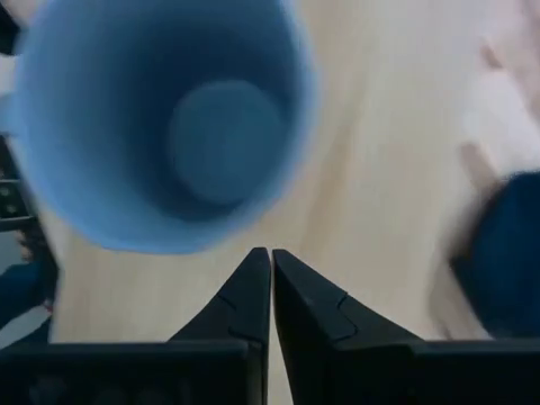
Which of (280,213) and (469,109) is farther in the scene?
(469,109)

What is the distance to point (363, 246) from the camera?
185 millimetres

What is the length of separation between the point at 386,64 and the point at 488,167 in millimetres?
185

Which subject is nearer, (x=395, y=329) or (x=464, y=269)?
(x=395, y=329)

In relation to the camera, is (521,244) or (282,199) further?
(521,244)

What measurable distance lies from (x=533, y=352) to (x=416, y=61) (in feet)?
0.561

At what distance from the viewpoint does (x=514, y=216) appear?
0.292 m

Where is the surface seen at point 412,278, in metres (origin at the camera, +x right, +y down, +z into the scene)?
(0.068, 0.037, 0.182)

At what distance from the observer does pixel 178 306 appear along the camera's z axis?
7.86 inches

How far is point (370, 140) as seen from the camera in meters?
0.184

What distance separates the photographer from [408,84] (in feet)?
0.596

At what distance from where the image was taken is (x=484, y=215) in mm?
305

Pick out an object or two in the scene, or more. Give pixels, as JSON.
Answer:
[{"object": "periwinkle cup", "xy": [167, 124]}]

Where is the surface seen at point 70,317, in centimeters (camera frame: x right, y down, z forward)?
(-11.8, 6.8, 20.8)

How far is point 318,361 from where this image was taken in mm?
69

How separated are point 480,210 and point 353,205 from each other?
7.32 inches

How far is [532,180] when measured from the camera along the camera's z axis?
0.297 metres

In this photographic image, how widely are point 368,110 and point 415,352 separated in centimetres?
16.0
